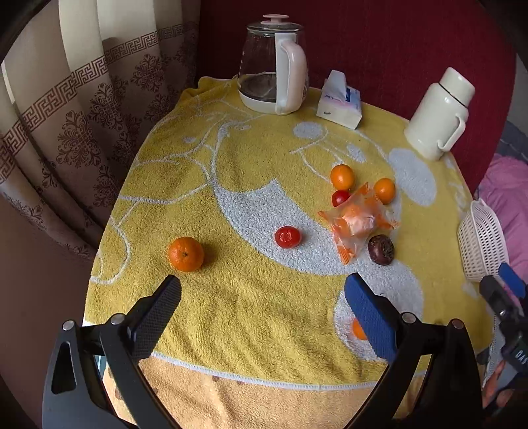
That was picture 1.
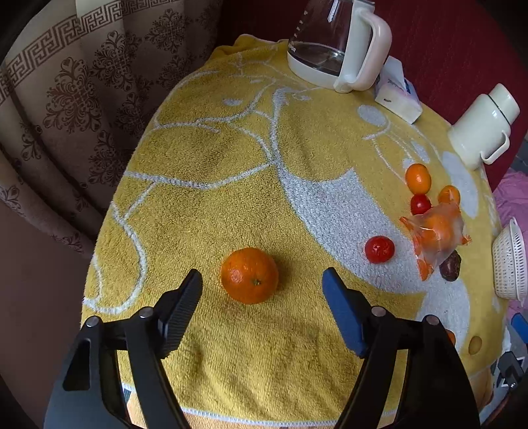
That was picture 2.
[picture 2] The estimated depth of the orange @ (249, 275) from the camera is 4.8 inches.
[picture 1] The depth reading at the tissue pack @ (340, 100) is 13.3 inches.
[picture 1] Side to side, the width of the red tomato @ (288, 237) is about 1.3 inches.
